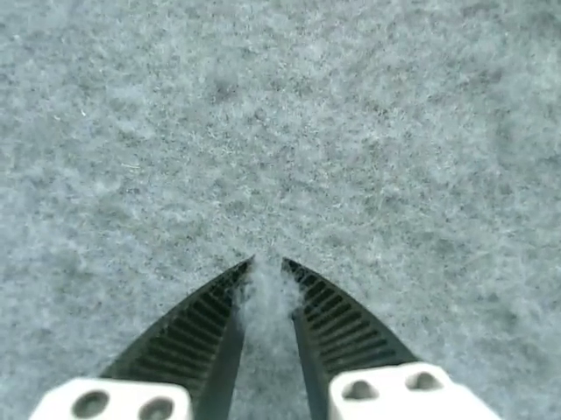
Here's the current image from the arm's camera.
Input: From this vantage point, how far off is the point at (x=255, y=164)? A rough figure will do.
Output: 14 centimetres
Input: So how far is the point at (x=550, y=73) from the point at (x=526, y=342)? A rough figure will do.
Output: 10 centimetres
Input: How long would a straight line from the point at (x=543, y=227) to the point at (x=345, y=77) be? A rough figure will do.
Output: 9 centimetres
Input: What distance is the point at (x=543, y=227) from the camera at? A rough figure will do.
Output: 14 centimetres
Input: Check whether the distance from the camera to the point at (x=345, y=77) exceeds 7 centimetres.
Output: yes
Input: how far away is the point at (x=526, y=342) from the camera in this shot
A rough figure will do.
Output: 14 centimetres
